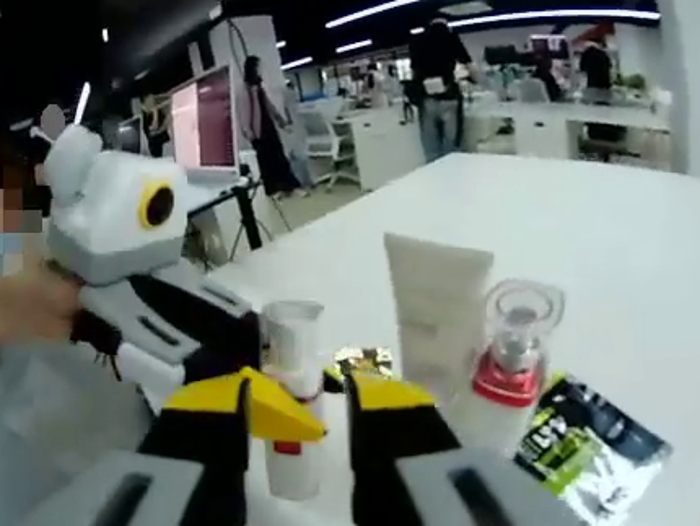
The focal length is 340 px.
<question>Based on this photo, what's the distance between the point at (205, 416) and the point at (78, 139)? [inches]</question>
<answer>5.9 in.</answer>
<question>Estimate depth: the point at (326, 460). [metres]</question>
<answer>0.252 m.</answer>
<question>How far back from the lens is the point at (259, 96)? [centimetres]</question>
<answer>311.1 cm.</answer>
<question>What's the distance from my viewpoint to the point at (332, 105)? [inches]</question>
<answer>123.4 in.</answer>
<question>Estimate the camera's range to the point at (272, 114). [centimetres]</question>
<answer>325.3 cm.</answer>
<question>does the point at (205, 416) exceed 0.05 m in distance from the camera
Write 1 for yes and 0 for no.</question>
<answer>1</answer>
